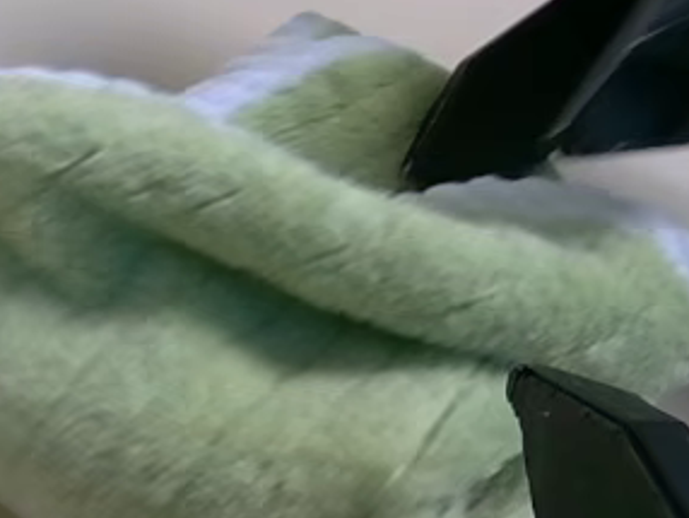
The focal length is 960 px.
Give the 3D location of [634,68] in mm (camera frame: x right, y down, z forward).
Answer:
(50, -33, 185)

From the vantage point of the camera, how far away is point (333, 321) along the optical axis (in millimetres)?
166

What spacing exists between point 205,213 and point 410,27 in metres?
0.18

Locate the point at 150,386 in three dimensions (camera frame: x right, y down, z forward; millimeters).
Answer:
(-32, 21, 152)

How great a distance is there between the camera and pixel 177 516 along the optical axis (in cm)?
14.7

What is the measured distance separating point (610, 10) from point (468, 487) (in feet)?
0.34

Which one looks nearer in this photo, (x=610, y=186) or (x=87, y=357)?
(x=87, y=357)

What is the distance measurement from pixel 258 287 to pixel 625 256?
0.06 metres

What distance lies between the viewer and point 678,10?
0.18m

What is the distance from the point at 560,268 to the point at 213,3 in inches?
6.84

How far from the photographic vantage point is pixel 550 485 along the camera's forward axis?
11.6cm

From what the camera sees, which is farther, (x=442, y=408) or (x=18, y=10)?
(x=18, y=10)

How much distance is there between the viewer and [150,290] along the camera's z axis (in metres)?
0.16

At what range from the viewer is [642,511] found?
0.313ft

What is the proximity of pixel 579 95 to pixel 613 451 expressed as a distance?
103 millimetres

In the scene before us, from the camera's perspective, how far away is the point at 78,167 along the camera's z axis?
15.0 cm

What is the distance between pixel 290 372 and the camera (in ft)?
0.52

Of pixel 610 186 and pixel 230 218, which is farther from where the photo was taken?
pixel 610 186

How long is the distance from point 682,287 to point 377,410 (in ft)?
0.20

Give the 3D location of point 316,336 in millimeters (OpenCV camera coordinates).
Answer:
(-5, 13, 165)

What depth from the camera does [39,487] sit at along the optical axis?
0.15 metres
